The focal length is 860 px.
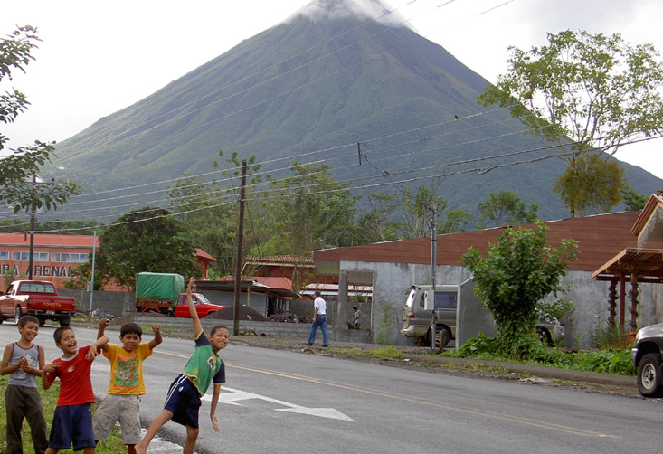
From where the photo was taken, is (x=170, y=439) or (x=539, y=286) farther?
(x=539, y=286)

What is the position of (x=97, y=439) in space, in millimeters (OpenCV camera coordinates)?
(-1945, 1769, 7027)

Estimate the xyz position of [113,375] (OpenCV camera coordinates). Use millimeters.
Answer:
(-1829, 1248, 7115)

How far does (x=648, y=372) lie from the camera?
47.8 feet

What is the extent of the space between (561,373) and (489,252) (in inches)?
220

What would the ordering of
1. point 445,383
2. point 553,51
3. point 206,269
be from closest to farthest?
point 445,383, point 553,51, point 206,269

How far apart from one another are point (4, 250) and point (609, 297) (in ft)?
147

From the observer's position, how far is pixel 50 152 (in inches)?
328

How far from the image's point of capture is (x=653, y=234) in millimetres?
22059

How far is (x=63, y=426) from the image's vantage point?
6800mm

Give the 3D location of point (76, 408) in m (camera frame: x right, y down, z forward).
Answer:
(-2.07, 1.47, 6.86)

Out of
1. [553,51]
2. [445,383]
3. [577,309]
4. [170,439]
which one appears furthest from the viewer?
[553,51]

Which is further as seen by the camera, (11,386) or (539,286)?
(539,286)

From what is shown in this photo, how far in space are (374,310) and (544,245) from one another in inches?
421

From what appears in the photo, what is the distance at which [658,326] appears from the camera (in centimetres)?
1386

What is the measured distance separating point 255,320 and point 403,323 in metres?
13.7

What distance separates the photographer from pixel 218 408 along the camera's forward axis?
11551 millimetres

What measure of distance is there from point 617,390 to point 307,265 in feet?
152

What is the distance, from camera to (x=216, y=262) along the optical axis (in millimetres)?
68744

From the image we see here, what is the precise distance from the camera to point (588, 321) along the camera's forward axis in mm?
30885

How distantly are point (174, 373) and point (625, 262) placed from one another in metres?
13.7

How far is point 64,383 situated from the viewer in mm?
6876

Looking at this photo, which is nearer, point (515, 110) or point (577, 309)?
point (577, 309)
